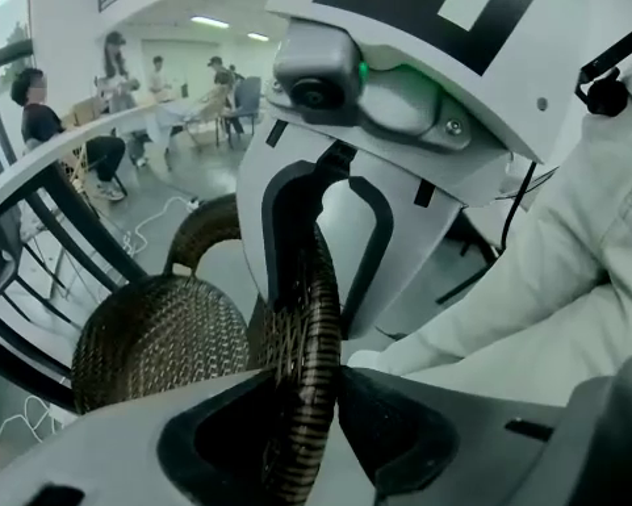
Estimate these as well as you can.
**Tell me how far into the scene the spot at pixel x=310, y=159 sits, measured from the camera. [centimetres] A rough figure will do. Write numbers in words.**
ten centimetres

**how far between the spot at pixel x=133, y=276 and the spot at pixel x=373, y=247
[centimetres] A rough figure will do. Write numbers in words.**
sixty-eight centimetres

**Need the camera-distance difference: the spot at pixel x=170, y=224 minus the spot at pixel x=394, y=209. [centimetres] A rough figure will do. Write numbers in words.**
one hundred eleven centimetres

